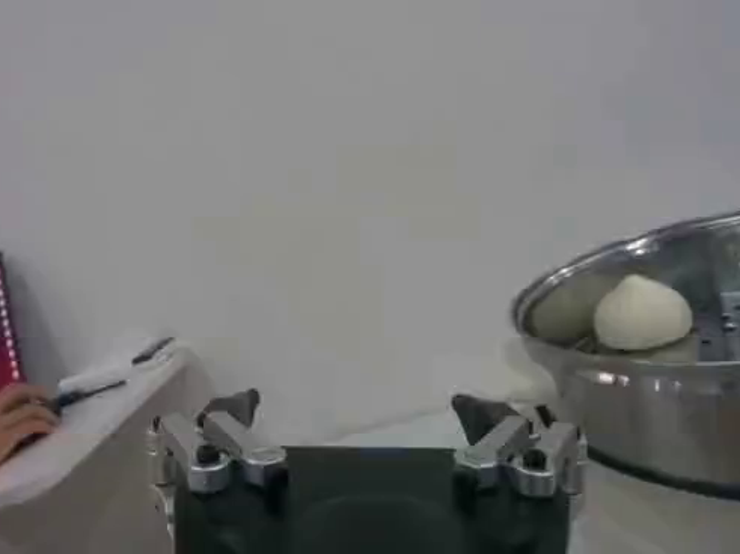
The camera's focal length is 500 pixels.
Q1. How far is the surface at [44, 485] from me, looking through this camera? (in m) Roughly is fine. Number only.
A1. 0.43

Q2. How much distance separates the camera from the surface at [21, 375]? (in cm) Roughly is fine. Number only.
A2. 74

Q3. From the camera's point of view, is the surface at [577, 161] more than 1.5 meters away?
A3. nope

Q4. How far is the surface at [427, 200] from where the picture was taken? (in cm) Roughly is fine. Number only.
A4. 69

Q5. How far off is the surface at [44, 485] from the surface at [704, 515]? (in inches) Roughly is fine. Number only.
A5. 20

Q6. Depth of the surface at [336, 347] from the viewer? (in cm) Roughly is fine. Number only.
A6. 75

